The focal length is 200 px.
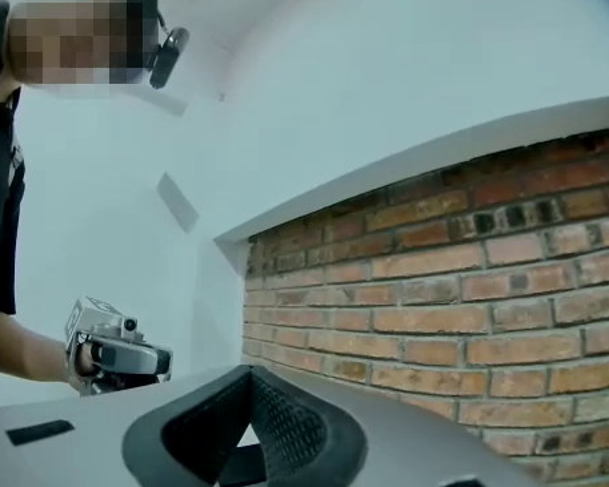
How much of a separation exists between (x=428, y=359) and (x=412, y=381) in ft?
0.18

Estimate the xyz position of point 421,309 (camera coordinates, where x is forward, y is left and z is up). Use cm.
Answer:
(38.6, -24.5, -12.6)

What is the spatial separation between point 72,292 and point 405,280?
0.97 meters

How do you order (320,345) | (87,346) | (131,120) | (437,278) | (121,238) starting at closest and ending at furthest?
(87,346) < (437,278) < (320,345) < (121,238) < (131,120)

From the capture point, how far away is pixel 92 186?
488 millimetres

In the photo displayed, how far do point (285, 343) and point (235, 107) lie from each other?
107.0cm

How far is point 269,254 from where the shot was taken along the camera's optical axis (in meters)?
0.71

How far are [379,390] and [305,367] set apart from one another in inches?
8.05

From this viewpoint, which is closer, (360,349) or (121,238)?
(360,349)

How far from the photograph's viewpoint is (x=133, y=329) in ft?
0.63

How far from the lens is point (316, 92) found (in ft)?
1.70

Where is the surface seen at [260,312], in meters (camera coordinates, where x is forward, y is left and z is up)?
(0.661, 0.149, -0.240)

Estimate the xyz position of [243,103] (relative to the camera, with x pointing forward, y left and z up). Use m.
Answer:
(0.821, 0.250, 0.663)

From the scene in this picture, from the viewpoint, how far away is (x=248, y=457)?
10.59 inches

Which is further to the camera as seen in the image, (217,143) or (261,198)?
(217,143)

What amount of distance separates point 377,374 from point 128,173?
1.08 metres

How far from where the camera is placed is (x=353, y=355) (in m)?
0.43

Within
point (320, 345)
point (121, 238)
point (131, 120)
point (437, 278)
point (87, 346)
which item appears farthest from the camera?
point (131, 120)

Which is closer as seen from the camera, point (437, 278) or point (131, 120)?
point (437, 278)

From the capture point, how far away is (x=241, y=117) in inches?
30.75

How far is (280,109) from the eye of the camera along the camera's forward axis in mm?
610

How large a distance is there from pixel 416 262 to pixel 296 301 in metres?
0.34

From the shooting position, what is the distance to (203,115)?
2.847 feet
